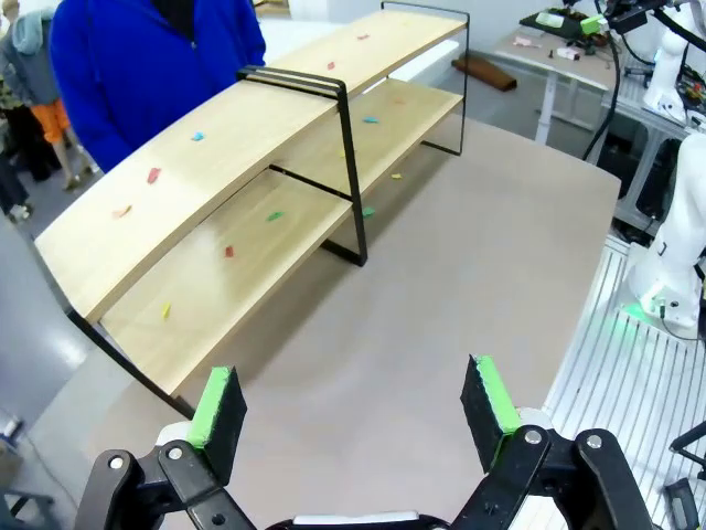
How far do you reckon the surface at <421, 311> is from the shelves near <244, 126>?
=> 41.5 cm
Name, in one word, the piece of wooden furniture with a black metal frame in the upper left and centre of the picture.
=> Shelf
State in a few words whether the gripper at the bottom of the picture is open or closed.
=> Open, jaws wide apart
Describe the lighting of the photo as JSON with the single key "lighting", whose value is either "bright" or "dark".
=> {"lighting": "bright"}
